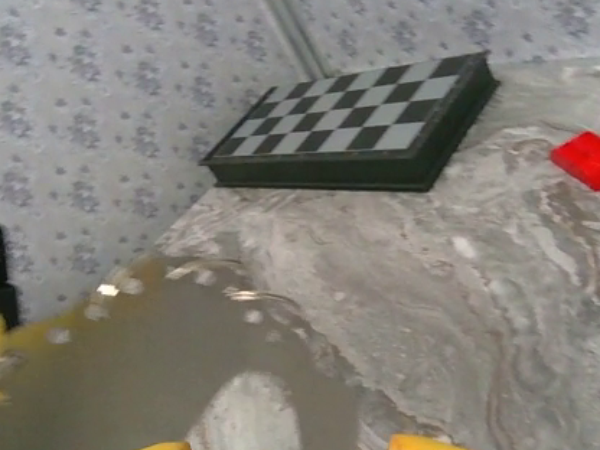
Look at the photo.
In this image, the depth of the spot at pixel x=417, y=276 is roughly 18.6in.
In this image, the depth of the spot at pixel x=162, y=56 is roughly 31.3in.
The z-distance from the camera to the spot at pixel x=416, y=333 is 16.8in.
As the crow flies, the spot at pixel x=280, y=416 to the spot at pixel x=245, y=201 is 13.7in.
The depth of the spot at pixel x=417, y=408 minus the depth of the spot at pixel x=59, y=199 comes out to -14.2in.
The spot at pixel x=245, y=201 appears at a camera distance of 28.6in.
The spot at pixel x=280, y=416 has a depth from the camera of 16.9in.
